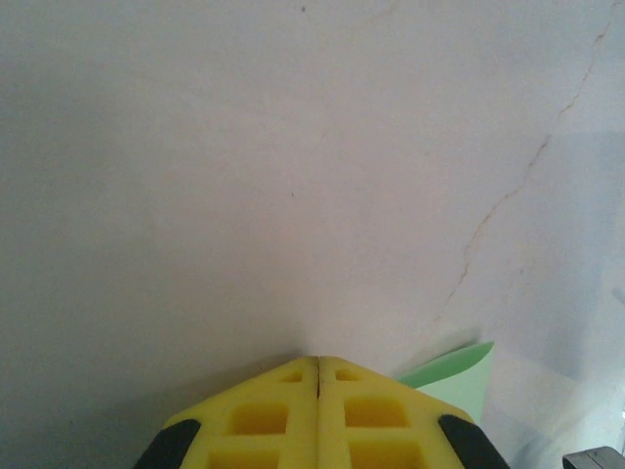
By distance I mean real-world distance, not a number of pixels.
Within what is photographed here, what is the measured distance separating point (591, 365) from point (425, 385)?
0.197 m

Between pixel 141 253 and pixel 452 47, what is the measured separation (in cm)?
9.6

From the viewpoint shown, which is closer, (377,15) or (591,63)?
(377,15)

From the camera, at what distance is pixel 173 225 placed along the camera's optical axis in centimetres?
6.9

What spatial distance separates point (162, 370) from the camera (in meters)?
0.073

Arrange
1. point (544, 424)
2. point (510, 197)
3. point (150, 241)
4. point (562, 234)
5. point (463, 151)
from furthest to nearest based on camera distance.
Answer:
1. point (544, 424)
2. point (562, 234)
3. point (510, 197)
4. point (463, 151)
5. point (150, 241)

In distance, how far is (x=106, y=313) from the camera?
0.065m

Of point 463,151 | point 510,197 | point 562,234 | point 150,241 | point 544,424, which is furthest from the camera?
point 544,424

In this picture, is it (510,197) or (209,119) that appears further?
(510,197)

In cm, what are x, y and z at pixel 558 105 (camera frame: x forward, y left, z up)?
(14.9, -9.6, 5.0)

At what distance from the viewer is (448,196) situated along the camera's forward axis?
0.117m

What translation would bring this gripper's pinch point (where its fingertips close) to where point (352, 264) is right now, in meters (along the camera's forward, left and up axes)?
(0.005, -0.008, 0.027)

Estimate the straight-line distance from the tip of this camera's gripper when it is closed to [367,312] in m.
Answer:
0.022

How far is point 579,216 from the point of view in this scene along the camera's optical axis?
0.184m

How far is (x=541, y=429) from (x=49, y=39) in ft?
0.878

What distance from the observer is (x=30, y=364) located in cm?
6.0

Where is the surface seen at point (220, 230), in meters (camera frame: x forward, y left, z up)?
(0.075, 0.018, 0.001)

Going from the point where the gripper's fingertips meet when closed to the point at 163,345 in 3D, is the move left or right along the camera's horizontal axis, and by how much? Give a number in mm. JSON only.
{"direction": "left", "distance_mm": 30}

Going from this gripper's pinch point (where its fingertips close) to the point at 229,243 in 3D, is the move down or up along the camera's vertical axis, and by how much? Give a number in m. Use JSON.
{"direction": "up", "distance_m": 0.033}

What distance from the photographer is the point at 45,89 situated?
5.5cm

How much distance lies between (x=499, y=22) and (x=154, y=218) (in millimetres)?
115

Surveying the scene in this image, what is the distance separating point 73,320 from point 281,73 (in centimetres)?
5.8

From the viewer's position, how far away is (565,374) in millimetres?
220

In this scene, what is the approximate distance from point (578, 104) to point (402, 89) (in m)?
0.110

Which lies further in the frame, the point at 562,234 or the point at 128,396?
the point at 562,234

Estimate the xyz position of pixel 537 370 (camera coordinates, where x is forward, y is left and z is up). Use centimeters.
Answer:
(19.2, -11.3, -6.9)

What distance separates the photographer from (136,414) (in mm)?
72
